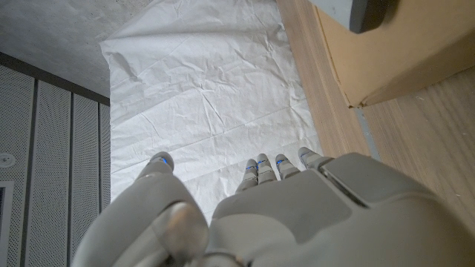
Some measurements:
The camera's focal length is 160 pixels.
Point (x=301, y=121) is 34 mm above the table.
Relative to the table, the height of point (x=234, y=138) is 264 mm.
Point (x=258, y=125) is 171 mm above the table.
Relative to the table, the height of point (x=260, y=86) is 134 mm.
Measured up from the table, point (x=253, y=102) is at 173 mm.
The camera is 144 mm above the table.
